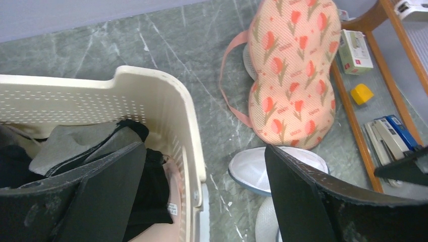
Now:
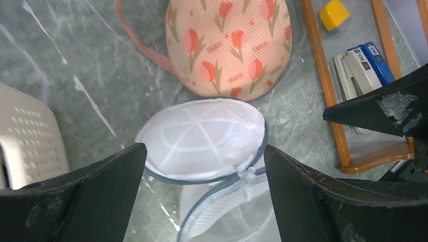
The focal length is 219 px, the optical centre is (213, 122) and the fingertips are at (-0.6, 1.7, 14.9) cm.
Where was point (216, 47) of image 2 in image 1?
[283, 110]
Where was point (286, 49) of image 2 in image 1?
[331, 114]
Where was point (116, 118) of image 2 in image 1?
[208, 154]
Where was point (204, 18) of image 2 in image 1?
[279, 91]
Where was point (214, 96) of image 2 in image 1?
[278, 144]
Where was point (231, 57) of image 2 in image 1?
[294, 117]
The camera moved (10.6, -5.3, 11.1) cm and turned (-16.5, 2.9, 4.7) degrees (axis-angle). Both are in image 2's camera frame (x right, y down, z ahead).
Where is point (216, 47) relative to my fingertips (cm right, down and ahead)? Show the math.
In image 1: (283, 110)
Lens distortion: small
With the camera's turn undone = (283, 110) rotated by (16.5, -2.9, -4.7) degrees = (271, 39)
Shift in x = 271 - 216 = 55 px
Pixels from centre = 271 - 213 = 58 px
Depth = (focal length * move right - pixels from centre * move ahead) / shift = (219 * 10.6 - 58 * 11.1) / 55 = (2321.4 - 643.8) / 55 = 1677.6 / 55 = 30.5 cm
Right of the camera: about 0.4 cm
Down from the camera: about -10.6 cm
Offset = (right, down, depth) - fingertips = (0.4, -10.6, 30.5) - (-0.6, 1.7, 14.9) = (1.0, -12.3, 15.6) cm
Between the fingers? no
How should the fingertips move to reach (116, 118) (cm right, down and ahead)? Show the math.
In image 1: (208, 154)
Lens distortion: small
With the camera's turn undone = (208, 154) rotated by (16.5, -2.9, -4.7) degrees = (197, 91)
Shift in x = 197 - 116 = 81 px
Pixels from centre = 197 - 213 = -16 px
Depth = (focal length * move right - pixels from centre * move ahead) / shift = (219 * 10.6 - (-16) * 11.1) / 81 = (2321.4 - (-177.6)) / 81 = 2499 / 81 = 30.9 cm
Right of the camera = (x - centre x) * depth / focal length = (116 - 213) * 30.9 / 219 = -13.7 cm
Down from the camera = (y - centre y) * depth / focal length = (118 - 122) * 30.9 / 219 = -0.6 cm
Offset = (right, down, depth) - fingertips = (-13.7, -0.6, 30.9) - (-0.6, 1.7, 14.9) = (-13.1, -2.3, 16.0) cm
Between the fingers? no
